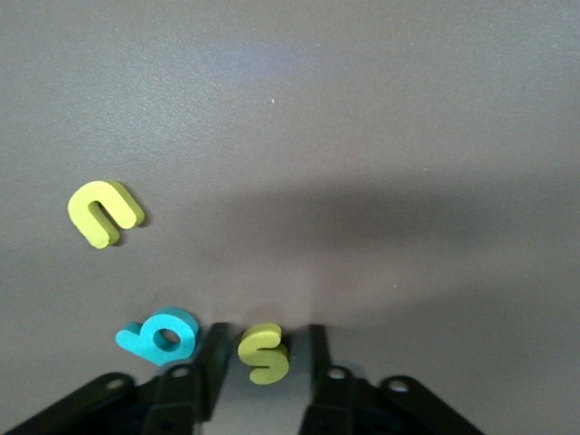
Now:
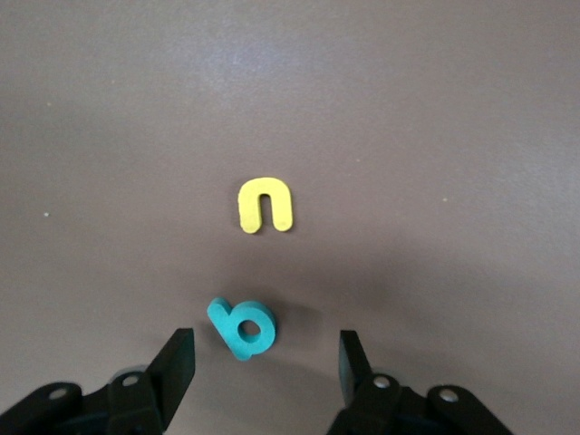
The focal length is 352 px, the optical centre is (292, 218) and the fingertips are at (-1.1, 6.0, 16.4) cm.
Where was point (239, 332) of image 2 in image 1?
[160, 346]
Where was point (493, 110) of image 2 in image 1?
out of view
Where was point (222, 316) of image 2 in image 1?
[134, 340]
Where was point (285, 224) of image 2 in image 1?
[129, 220]
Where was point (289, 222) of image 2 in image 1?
[135, 215]
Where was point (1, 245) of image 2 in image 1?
out of view
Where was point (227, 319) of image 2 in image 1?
[140, 340]
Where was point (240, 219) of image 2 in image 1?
[87, 239]
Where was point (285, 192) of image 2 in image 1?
[110, 189]
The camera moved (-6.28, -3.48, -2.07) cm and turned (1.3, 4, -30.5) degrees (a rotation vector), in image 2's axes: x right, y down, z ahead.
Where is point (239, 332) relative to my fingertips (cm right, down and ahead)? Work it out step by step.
In image 1: (160, 346)
Lens distortion: small
Corrected for the turn = (160, 346) rotated by (-1.3, -4, 30.5) degrees = (80, 264)
Shift in x = 80 - 239 = -159 px
Pixels from centre = 80 - 292 = -212 px
Depth = (focal length · move right - pixels from centre · move ahead) / shift = (352 · (-6.28) - (-212) · (-2.07)) / (-159) = (-2210.56 - 438.84) / (-159) = -2649.4 / (-159) = 16.7 cm
Right of the camera = (x - centre x) · depth / focal length = (239 - 292) · 16.7 / 352 = -2.5 cm
Down from the camera = (y - centre y) · depth / focal length = (332 - 218) · 16.7 / 352 = 5.4 cm
From the fingertips = (right, down, depth) - fingertips = (-2.5, 5.4, 16.7) - (-1.1, 6.0, 16.4) = (-1.4, -0.6, 0.3) cm
Is that point where the fingertips would close? yes
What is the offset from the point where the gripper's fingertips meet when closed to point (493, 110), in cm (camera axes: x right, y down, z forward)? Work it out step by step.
In image 1: out of view, so can't triangulate
Depth by eye ≈ 15.5 cm
Right of the camera ≈ 9.0 cm
Down from the camera ≈ -4.9 cm
From the fingertips = (right, down, depth) - fingertips = (9.0, -4.9, 15.5) - (-1.1, 6.0, 16.4) = (10.1, -10.9, -0.9) cm
Is that point where the fingertips would close? no
